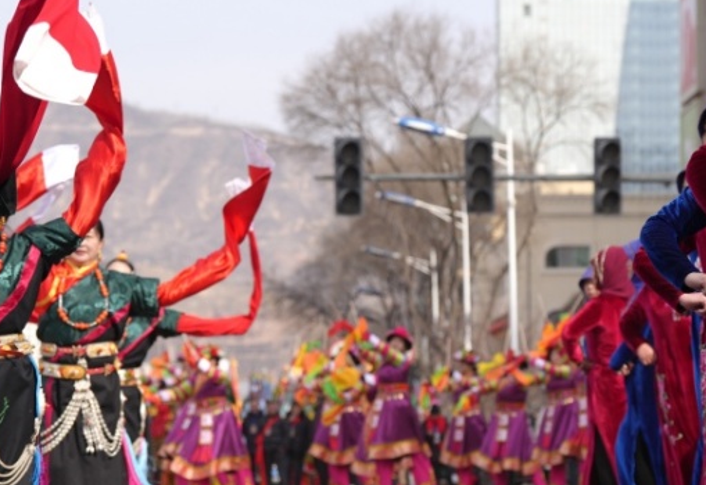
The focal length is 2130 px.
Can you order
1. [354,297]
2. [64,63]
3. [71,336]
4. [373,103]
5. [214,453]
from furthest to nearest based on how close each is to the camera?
1. [354,297]
2. [373,103]
3. [214,453]
4. [71,336]
5. [64,63]

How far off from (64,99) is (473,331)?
223 ft

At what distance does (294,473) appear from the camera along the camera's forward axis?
34611mm

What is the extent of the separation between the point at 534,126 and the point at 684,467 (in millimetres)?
53696

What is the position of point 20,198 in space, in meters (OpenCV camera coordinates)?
(-1.60, -0.21, 10.23)

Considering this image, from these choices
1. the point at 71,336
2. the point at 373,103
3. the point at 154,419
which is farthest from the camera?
the point at 373,103

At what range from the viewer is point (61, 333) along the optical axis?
40.2ft

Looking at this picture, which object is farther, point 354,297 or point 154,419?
point 354,297

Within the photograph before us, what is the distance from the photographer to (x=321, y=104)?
2325 inches

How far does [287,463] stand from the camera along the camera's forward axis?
112ft

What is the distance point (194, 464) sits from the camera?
89.6 feet

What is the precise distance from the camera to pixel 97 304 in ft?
40.6

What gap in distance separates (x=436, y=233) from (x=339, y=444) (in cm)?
3327

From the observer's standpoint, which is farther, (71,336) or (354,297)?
(354,297)

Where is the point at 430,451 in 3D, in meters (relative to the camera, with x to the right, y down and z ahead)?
(1.19, 3.20, 32.51)

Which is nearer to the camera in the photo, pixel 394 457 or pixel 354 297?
pixel 394 457

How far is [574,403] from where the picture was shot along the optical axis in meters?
28.2

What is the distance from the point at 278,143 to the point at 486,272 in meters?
14.6

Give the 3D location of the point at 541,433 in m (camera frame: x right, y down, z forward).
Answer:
(2.61, 2.64, 29.36)

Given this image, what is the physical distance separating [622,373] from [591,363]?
1.85 feet

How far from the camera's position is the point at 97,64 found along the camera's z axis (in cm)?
642

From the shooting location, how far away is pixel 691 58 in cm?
6293

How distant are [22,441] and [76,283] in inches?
103
